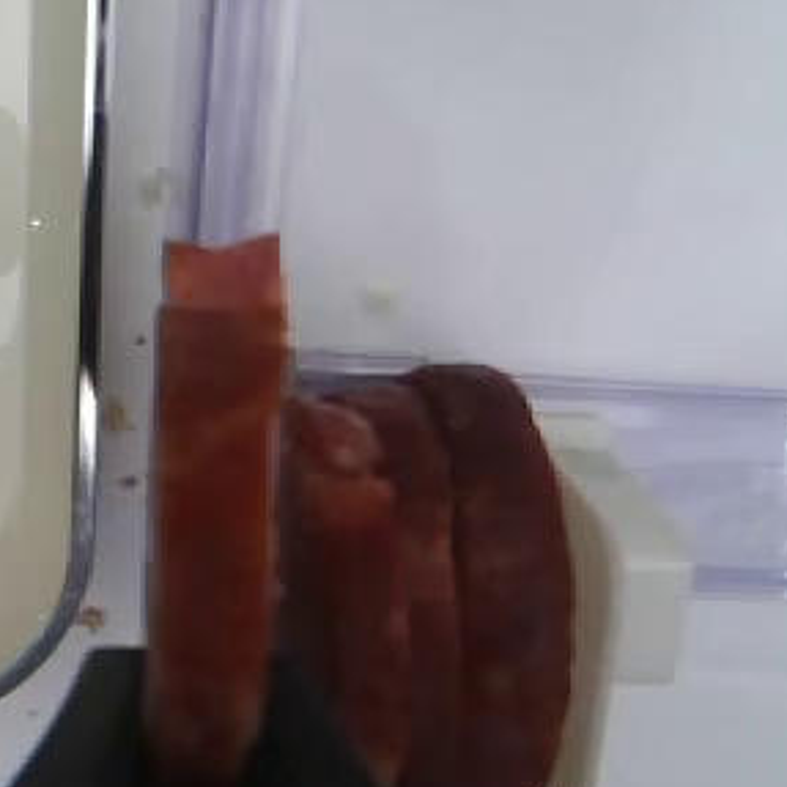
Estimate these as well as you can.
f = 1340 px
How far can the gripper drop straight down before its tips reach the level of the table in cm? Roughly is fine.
Roughly 9 centimeters
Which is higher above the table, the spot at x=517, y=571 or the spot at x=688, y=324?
The spot at x=517, y=571
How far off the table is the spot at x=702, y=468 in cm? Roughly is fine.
Roughly 0 centimeters
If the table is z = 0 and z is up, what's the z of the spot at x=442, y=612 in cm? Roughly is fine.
Roughly 6 centimeters
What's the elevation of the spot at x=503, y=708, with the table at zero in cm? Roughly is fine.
Roughly 6 centimeters
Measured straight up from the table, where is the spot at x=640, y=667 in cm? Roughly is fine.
Roughly 4 centimeters
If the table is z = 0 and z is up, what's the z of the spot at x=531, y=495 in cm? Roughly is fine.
Roughly 5 centimeters
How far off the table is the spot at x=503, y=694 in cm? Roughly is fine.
Roughly 6 centimeters
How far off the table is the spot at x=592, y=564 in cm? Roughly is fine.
Roughly 4 centimeters
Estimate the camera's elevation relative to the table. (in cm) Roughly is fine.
Roughly 19 centimeters
